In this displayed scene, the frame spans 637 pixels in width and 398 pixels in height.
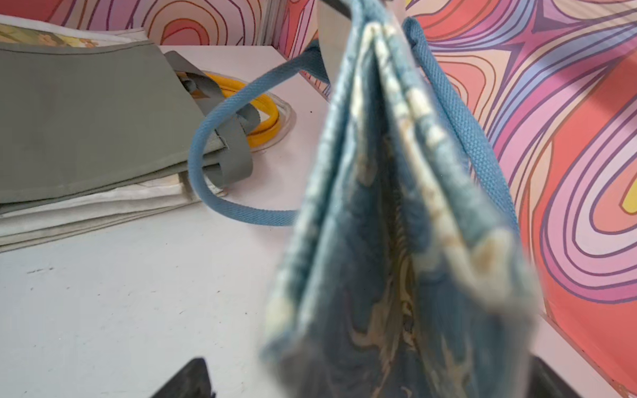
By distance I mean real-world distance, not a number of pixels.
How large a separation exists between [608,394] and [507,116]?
37.7cm

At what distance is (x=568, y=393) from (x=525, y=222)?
20.72 inches

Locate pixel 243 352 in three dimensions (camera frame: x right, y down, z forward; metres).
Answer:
(-0.067, 0.134, 0.363)

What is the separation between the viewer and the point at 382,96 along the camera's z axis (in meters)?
0.077

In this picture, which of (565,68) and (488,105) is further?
(488,105)

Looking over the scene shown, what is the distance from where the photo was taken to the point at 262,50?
31.02 inches

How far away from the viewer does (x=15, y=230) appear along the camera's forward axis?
14.73 inches

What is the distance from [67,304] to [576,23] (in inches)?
24.82

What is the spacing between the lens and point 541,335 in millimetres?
471

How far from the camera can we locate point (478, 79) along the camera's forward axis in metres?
0.525

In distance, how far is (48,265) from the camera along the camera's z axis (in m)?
0.375

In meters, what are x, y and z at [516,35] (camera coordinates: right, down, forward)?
(0.288, -0.222, 0.468)

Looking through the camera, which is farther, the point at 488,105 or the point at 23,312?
the point at 488,105

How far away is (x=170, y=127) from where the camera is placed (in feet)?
1.488

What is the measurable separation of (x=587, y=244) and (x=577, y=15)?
0.293 m

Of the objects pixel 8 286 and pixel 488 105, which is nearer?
pixel 8 286

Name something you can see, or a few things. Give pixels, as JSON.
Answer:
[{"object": "canvas bag", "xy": [400, 270]}]

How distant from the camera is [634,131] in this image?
0.390m
